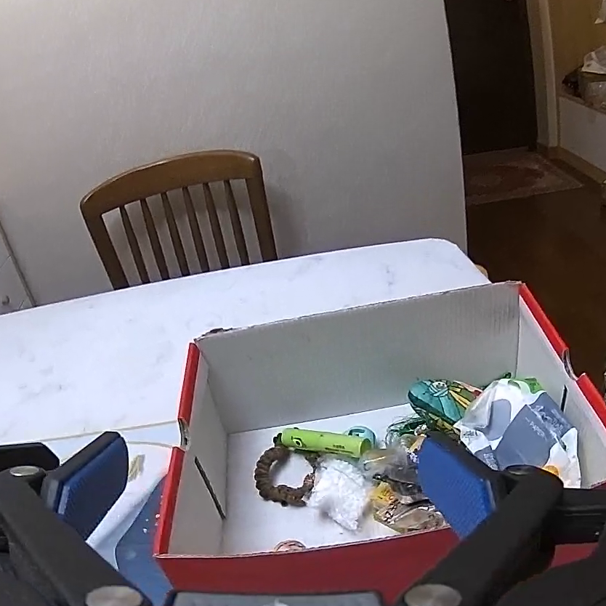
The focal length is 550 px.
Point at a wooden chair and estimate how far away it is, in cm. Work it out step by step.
Position in the image: (182, 211)
Endpoints: (88, 233), (267, 200)
Size in pixels = √((267 − 88)² + (233 − 200)²) = 182 px
True size ≈ 44.2 cm
Depth = focal length × true size / size in pixels = 550 × 44.2 / 182 = 133.6 cm
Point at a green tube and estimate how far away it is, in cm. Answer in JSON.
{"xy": [328, 442], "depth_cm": 41.5}
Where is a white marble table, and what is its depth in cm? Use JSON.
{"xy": [48, 349], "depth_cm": 68.4}
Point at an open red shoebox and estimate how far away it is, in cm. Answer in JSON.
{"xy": [302, 567], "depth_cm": 26.3}
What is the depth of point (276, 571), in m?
0.265
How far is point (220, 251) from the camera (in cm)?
135.8
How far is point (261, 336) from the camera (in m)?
0.438
